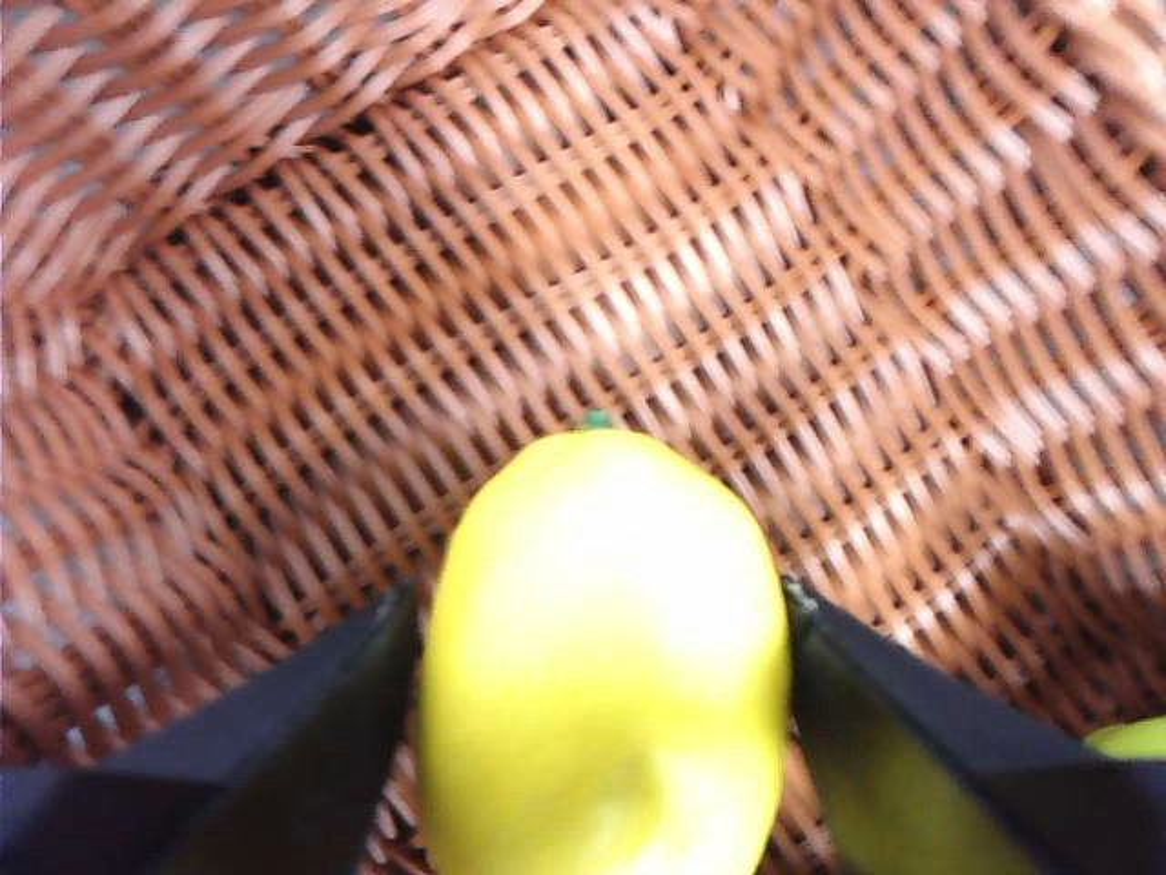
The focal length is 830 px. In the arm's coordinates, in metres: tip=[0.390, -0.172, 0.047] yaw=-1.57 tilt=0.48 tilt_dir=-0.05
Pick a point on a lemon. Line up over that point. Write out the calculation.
Lemon: pixel (605, 673)
Where the gripper would land: (596, 606)
Offset right in the picture ≈ 0.000 m
Offset up in the picture ≈ -0.005 m
Picture right, in the arm's axes = (cos(yaw), sin(yaw)) = (cos(-1.57), sin(-1.57)) = (0.001, -1.000)
Picture up, in the arm's axes = (-sin(yaw), cos(yaw)) = (1.000, 0.001)
Move = offset right × picture right + offset up × picture up = 0.000 × (0.001, -1.000) + (-0.005) × (1.000, 0.001) = (-0.005, 0.000) m
New position = tip + move = (0.390, -0.172) + (-0.005, 0.000) = (0.385, -0.172) m
Length of the move = √((-0.005)² + 0.000²) = 0.005 m
Lined up to begin with (within 0.02 m)? 0.005 < 0.02, so yes
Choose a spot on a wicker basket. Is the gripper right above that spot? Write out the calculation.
Wicker basket: pixel (337, 247)
Where the gripper would land: (596, 606)
Offset right in the picture ≈ -0.050 m
Offset up in the picture ≈ 0.069 m
Picture right, in the arm's axes = (cos(yaw), sin(yaw)) = (cos(-1.57), sin(-1.57)) = (0.001, -1.000)
Picture up, in the arm's axes = (-sin(yaw), cos(yaw)) = (1.000, 0.001)
Move = offset right × picture right + offset up × picture up = -0.050 × (0.001, -1.000) + 0.069 × (1.000, 0.001) = (0.069, 0.050) m
New position = tip + move = (0.390, -0.172) + (0.069, 0.050) = (0.459, -0.122) m
Length of the move = √(0.069² + 0.050²) = 0.085 m
Lined up (within 0.02 m)? 0.085 ≥ 0.02, so no
